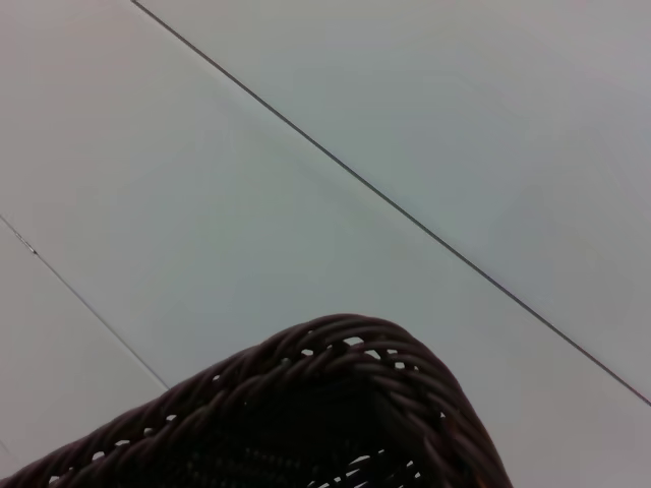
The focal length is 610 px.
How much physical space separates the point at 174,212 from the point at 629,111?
45.6 cm

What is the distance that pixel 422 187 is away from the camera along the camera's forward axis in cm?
55.8

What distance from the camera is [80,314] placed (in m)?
0.772

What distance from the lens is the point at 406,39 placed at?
0.543 m

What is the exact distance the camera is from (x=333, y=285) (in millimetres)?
610

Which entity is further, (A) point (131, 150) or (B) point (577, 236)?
(A) point (131, 150)

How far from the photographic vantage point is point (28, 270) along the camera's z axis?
0.800m

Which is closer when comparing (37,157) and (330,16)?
(330,16)

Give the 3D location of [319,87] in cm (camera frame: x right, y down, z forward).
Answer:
(-1.2, -15.0, 58.6)

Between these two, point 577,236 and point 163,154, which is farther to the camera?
point 163,154

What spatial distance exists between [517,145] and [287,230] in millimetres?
236

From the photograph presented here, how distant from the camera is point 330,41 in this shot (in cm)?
57.5

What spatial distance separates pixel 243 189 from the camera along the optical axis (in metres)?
0.637

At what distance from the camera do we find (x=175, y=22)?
644 mm

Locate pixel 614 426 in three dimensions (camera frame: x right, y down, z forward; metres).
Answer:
(0.239, 0.154, 0.527)

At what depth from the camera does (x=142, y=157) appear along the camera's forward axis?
27.09 inches

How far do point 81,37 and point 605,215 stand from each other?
1.895 ft

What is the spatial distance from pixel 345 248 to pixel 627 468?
12.24 inches

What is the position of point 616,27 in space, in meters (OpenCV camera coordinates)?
(0.215, -0.165, 0.471)

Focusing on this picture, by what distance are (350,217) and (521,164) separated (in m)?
0.164
